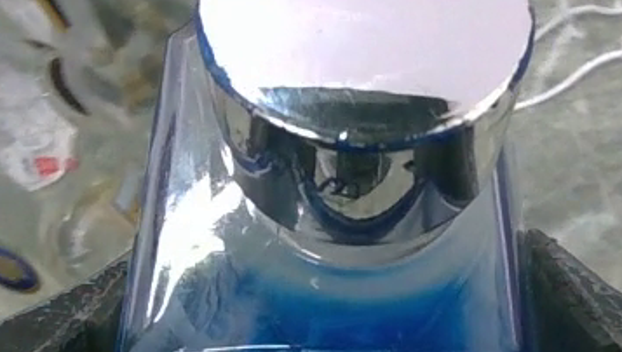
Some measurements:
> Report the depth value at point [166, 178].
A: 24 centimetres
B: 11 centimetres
B
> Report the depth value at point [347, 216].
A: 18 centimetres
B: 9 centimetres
B
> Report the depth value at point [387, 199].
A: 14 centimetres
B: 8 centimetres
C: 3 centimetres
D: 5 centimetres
B
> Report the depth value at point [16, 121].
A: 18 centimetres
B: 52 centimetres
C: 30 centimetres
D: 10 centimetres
C
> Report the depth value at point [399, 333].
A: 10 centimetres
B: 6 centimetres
A
